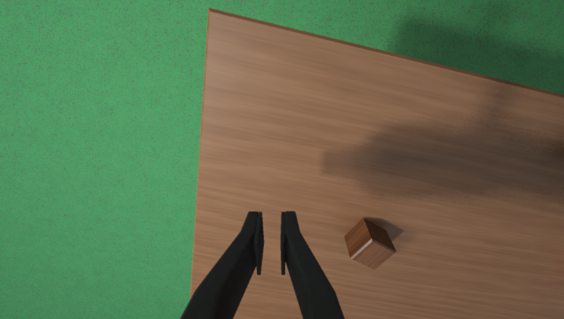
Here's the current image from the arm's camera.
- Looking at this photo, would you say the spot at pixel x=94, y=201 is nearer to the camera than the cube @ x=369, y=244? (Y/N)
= N
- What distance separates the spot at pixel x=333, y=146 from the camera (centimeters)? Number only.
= 21.0
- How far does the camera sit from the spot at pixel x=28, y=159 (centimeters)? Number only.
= 113.5
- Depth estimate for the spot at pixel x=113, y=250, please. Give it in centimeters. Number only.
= 140.9
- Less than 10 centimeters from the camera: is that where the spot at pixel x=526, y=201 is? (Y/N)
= N
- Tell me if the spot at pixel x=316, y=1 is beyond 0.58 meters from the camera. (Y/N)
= Y
